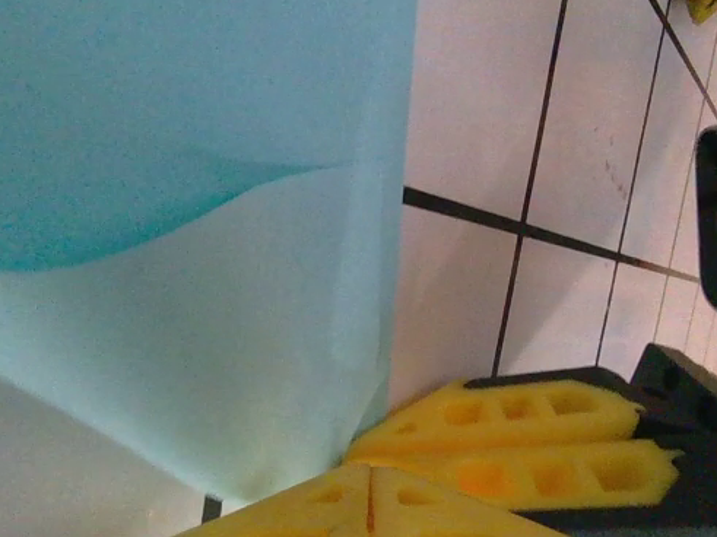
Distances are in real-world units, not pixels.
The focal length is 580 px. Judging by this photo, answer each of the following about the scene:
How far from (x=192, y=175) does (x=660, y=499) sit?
3.63 inches

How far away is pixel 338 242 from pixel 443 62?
0.161ft

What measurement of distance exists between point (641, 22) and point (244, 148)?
0.645 ft

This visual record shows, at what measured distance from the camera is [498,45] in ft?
0.47

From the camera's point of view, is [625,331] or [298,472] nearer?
[298,472]

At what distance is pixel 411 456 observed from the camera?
0.383ft

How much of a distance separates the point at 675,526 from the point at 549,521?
0.063 feet

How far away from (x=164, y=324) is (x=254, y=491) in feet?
0.13

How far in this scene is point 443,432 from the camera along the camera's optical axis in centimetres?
12.0

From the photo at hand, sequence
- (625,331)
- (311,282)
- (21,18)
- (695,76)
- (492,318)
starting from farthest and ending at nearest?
(695,76), (625,331), (492,318), (311,282), (21,18)

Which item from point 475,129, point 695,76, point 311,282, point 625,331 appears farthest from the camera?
point 695,76

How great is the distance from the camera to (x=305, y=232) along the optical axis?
105 mm

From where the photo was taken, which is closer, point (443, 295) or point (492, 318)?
point (443, 295)

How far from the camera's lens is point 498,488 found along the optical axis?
10.6 centimetres

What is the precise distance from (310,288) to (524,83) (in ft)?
0.30

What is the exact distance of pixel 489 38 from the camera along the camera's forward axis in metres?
0.14

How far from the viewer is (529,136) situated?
0.17 m

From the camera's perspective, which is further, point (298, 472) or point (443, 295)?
point (443, 295)

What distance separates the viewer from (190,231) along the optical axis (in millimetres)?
87

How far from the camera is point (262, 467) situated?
106 millimetres

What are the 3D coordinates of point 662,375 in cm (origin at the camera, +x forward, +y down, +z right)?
(14.9, 2.8, 7.9)

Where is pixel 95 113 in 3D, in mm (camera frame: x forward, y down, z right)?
(73, -20, -33)

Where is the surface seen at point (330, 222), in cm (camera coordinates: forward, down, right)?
(10.9, -0.9, -0.5)
